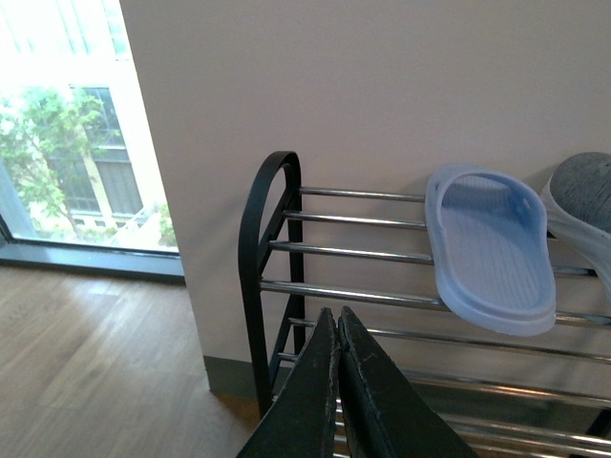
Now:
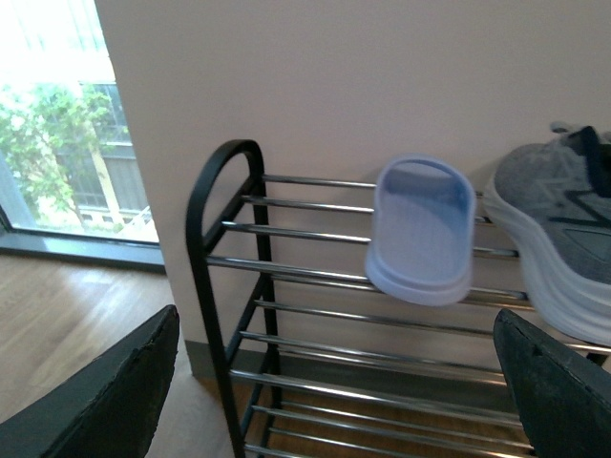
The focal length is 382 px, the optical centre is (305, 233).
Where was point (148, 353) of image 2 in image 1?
on the gripper
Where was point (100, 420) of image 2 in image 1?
on the gripper
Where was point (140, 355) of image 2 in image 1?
on the gripper
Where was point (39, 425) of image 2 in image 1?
on the gripper
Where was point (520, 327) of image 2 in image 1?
on the gripper
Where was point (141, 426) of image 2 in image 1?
on the gripper
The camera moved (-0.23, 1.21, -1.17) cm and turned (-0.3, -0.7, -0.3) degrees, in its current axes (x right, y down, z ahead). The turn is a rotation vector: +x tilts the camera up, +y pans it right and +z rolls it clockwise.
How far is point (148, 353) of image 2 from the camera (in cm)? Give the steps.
Match in image 1: it moves with the camera, so can't triangulate
Depth by eye ≈ 8.1 cm
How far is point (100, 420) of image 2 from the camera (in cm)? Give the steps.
Match in image 1: it moves with the camera, so can't triangulate
Depth by eye ≈ 6.6 cm
